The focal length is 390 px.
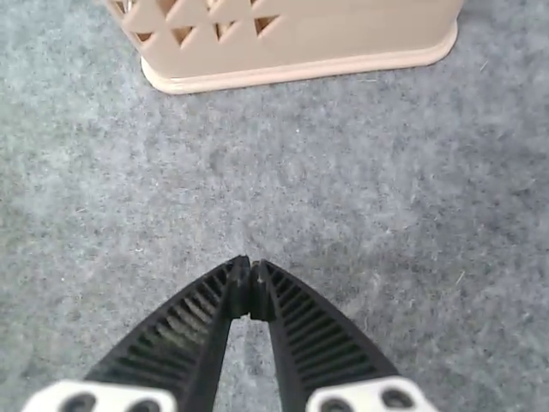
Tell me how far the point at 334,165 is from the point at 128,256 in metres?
0.096

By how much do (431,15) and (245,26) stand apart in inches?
2.85

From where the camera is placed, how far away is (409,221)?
15.8 cm

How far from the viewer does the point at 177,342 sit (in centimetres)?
9.1

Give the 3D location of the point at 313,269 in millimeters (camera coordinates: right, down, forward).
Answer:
(12, 25, 156)

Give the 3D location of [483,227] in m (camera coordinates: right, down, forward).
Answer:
(0.080, 0.009, 0.155)

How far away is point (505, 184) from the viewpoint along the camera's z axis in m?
0.159

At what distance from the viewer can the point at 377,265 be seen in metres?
0.154

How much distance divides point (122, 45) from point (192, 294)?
14.7cm

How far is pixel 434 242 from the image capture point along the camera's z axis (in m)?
0.155

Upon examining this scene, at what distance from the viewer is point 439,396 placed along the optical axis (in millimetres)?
140

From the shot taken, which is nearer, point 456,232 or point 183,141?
point 456,232

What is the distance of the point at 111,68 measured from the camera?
191mm

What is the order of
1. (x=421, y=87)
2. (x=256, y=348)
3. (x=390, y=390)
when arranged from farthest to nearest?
(x=421, y=87) → (x=256, y=348) → (x=390, y=390)

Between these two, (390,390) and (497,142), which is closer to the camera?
(390,390)

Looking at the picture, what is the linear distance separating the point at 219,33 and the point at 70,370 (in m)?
0.145

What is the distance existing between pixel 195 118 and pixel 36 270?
95 millimetres

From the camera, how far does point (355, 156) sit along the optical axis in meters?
0.168

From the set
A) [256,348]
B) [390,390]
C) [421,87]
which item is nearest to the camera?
[390,390]

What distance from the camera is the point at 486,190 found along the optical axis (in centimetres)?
15.9

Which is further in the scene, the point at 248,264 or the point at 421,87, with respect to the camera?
the point at 421,87

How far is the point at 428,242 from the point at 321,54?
0.302ft

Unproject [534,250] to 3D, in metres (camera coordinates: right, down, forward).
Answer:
(0.098, 0.017, 0.151)
